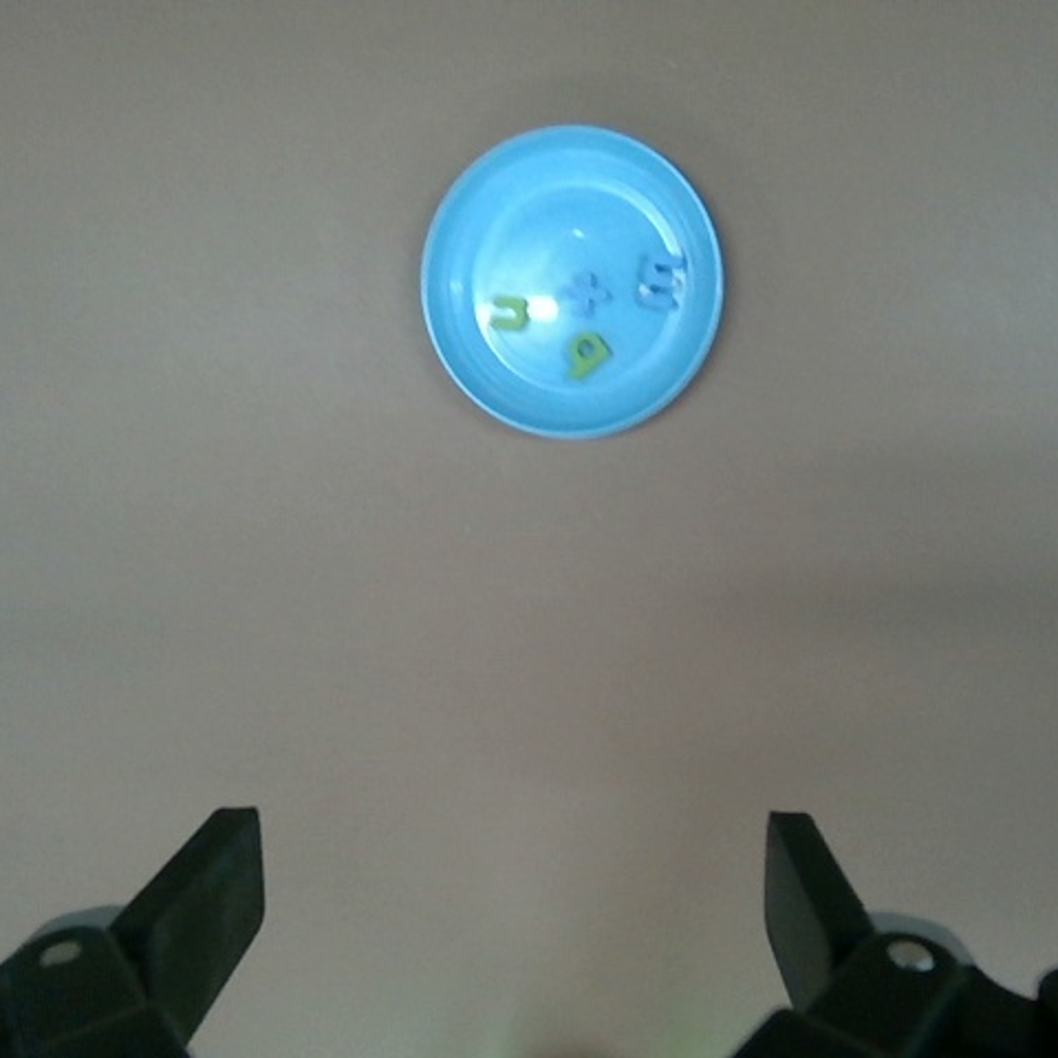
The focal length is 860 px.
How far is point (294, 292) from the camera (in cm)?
60.4
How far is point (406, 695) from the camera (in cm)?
65.4
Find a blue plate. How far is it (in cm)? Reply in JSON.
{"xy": [571, 254], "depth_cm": 57.9}
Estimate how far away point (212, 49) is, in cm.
58.0
